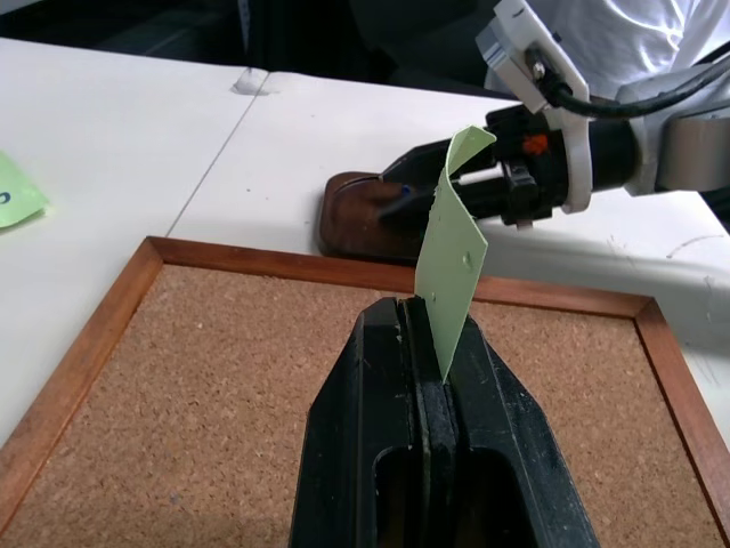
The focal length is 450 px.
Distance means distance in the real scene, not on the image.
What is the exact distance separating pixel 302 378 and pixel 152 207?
0.186 metres

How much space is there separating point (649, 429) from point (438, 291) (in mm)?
187

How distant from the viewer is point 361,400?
0.207 feet

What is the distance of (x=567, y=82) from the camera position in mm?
205

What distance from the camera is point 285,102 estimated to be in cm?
45.9

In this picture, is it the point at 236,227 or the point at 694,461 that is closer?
the point at 694,461

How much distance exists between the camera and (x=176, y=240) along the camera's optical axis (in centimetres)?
26.9

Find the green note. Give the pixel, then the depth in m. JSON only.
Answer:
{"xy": [452, 257], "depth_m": 0.075}

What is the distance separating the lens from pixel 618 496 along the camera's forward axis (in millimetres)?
182

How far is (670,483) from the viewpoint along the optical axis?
18.8cm

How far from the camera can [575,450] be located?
0.641ft

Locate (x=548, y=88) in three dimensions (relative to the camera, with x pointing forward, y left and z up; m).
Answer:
(0.208, -0.085, 0.088)

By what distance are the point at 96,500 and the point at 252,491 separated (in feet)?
0.187

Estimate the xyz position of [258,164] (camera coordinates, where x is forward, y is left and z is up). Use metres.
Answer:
(0.366, 0.087, 0.090)

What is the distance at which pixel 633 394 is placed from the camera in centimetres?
21.9

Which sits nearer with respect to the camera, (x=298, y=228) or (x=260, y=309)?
(x=260, y=309)

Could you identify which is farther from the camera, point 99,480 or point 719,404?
point 719,404

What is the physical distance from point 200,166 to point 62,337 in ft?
0.586
